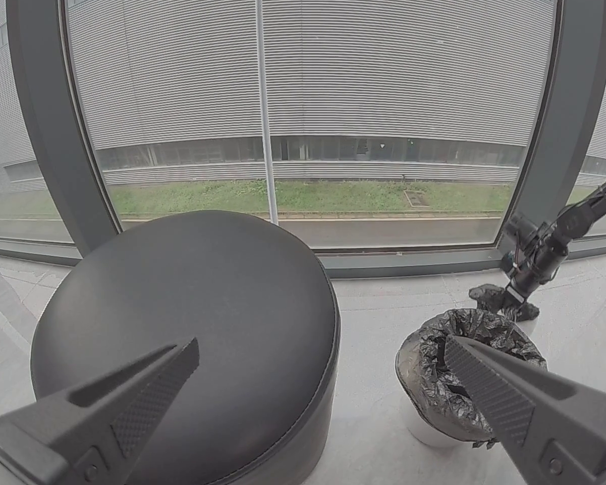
The spot at 506,172 vs the spot at 100,347: how much deeper into the scene is the first? Roughly is fine.

48 cm.

How far back from the lens is the spot at 307,281? Roughly is fine.

22 cm.

Give me the depth of the spot at 411,427. Roughly is fine.

46 cm.

Looking at this photo, what's the depth of the spot at 85,296? Roughly is fine.

21 cm.

What's the depth to the spot at 248,384? Roughly is fine.

16 cm.

Can you tell how far the spot at 453,28 is from the camera? Roughly is fine.

43 cm.

If I drew a straight line from the spot at 411,427 to the spot at 506,172, how long would it be? Roughly is fine.

75 cm.

